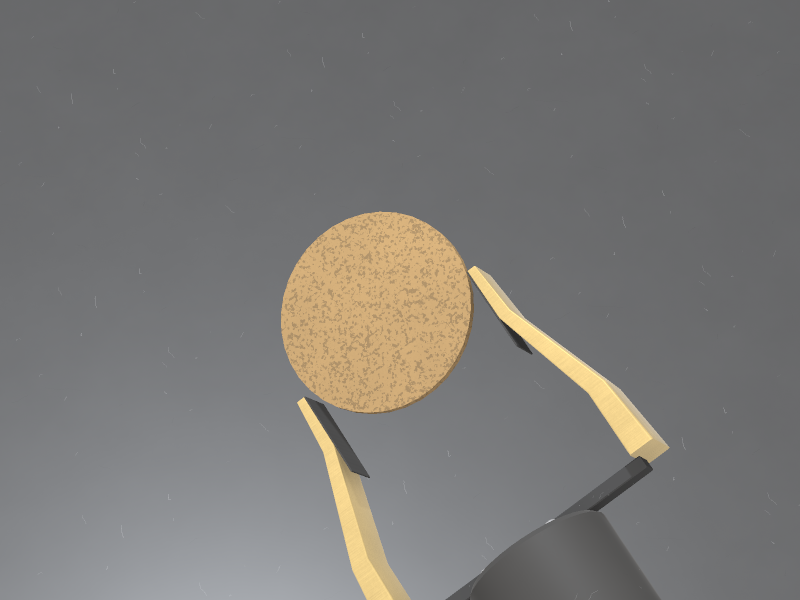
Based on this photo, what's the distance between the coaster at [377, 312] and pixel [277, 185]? about 3.4 feet
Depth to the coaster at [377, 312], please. about 3.7 feet
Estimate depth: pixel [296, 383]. about 6.7 feet
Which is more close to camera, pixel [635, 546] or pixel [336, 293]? pixel [336, 293]
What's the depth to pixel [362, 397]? about 3.7 feet
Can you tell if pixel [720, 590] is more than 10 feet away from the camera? no
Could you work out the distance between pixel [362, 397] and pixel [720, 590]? about 2.8 feet
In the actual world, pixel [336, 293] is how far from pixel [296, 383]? about 2.9 feet
